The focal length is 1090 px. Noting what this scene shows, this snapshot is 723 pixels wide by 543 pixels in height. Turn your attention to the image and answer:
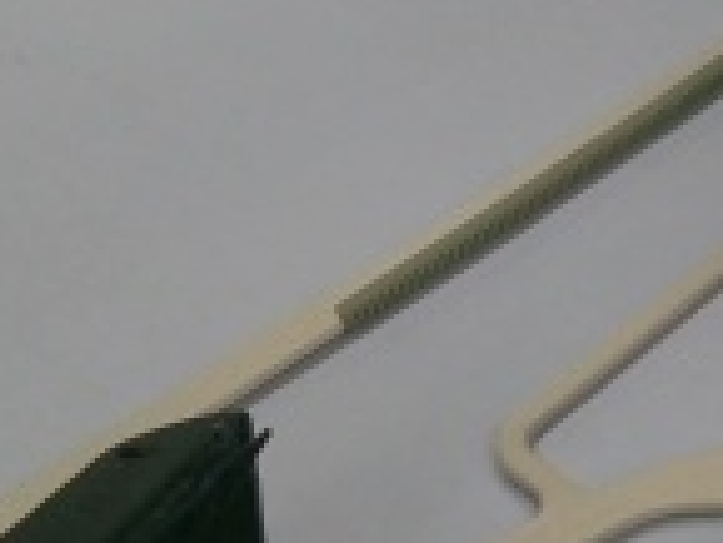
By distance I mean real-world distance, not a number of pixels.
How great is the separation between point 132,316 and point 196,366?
0.083 feet

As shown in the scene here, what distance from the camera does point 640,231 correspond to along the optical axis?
25.1 centimetres

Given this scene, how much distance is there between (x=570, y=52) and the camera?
0.312 m

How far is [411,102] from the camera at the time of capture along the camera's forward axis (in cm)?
30.6

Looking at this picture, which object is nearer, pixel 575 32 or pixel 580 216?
pixel 580 216

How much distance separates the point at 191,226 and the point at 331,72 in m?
0.071

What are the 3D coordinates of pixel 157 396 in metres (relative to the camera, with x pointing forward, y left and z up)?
(0.239, 0.041, -0.027)

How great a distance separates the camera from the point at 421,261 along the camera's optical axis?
25.2 cm

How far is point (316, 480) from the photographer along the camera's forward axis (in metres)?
0.213

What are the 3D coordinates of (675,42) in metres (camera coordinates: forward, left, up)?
(0.308, -0.090, 0.066)

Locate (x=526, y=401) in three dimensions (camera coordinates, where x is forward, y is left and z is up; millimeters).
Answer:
(217, -33, -26)

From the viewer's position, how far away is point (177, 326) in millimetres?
254

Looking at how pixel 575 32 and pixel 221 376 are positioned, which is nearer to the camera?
pixel 221 376

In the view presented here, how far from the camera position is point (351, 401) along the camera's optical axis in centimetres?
22.7

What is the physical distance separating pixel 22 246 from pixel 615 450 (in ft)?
0.512

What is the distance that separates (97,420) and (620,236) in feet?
0.396

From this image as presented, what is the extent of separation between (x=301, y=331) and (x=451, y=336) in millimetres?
32

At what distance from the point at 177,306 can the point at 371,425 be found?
0.199 ft

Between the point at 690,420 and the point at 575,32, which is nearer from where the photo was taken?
the point at 690,420

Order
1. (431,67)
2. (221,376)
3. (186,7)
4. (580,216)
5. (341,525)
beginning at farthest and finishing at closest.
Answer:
1. (186,7)
2. (431,67)
3. (580,216)
4. (221,376)
5. (341,525)

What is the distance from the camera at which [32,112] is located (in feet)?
1.087

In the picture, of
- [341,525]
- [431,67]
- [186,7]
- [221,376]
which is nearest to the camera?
[341,525]

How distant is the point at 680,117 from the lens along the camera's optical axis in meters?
0.280
